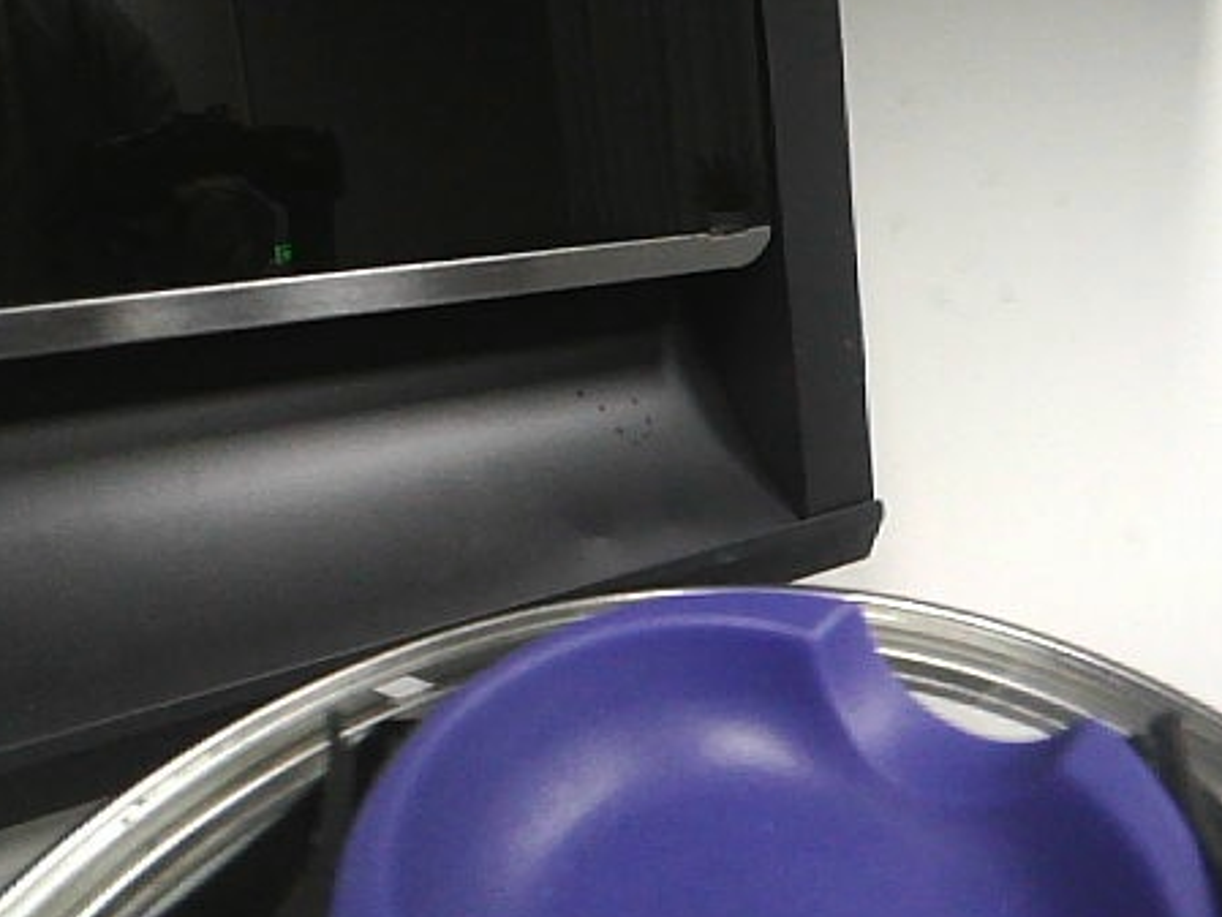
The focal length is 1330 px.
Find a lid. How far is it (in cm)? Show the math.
Pixel: (681, 888)
Opposite edges: (344, 869), (1204, 869)
Span in pixels = 1204 − 344 = 860 px
Physical span ≈ 5.2 cm
Depth = focal length × physical span ÷ span in pixels = 1330 × 5.2 ÷ 860 = 8.0 cm
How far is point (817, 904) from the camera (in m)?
0.088
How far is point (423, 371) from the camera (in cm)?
43.1
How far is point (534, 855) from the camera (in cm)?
8.8
